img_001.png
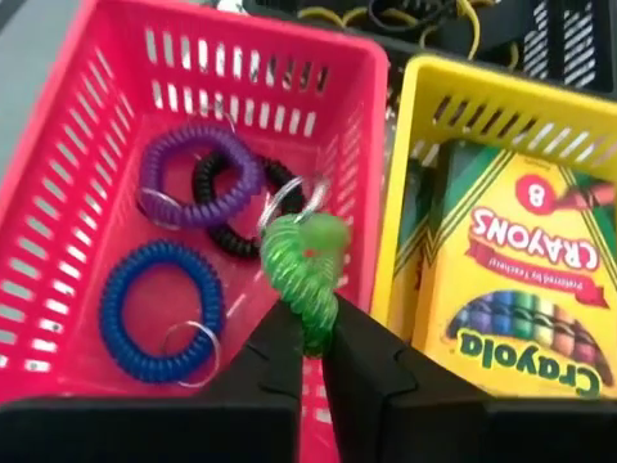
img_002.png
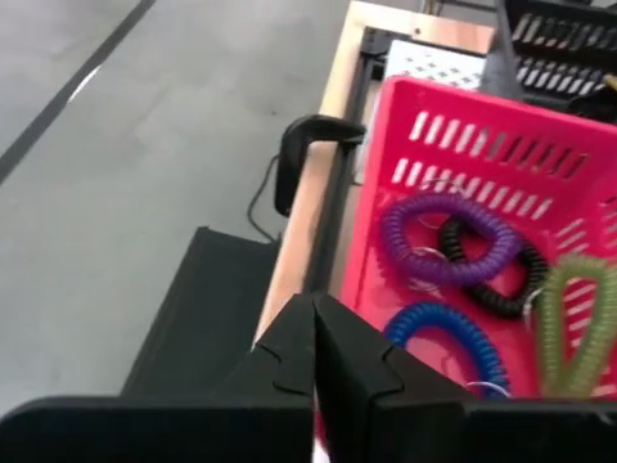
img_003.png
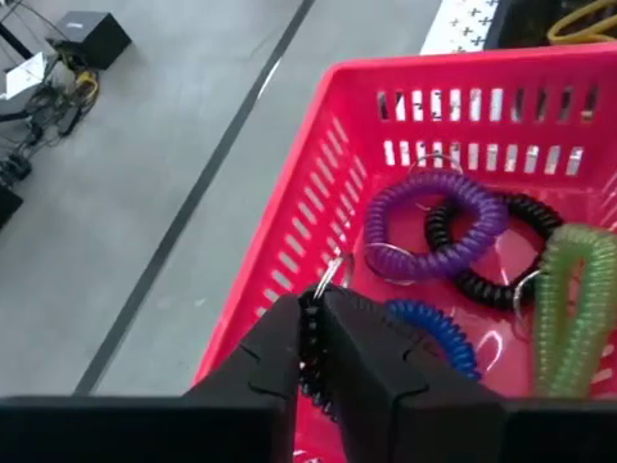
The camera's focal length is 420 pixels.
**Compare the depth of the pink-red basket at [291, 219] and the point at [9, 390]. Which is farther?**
the point at [9, 390]

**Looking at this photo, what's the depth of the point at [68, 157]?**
approx. 2.171 m

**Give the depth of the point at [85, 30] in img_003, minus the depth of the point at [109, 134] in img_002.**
0.882 m

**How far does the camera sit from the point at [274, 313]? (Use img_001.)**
approx. 0.091 m

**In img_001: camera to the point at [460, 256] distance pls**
approx. 0.290 m

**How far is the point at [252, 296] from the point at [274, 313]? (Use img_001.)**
approx. 0.211 m

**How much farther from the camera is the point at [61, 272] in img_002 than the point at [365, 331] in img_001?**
1.090 m

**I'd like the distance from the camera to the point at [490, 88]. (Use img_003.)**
approx. 0.155 m

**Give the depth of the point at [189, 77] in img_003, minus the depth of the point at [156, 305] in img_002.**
0.995 m

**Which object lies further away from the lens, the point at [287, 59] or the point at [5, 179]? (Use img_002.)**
the point at [287, 59]

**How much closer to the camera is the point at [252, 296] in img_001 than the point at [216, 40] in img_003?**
1.946 m

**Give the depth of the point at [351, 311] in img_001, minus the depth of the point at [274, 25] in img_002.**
-1.996 m

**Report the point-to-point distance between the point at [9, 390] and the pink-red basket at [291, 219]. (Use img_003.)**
approx. 1.870 m

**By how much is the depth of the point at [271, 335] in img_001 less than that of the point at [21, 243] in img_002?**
1.130 m

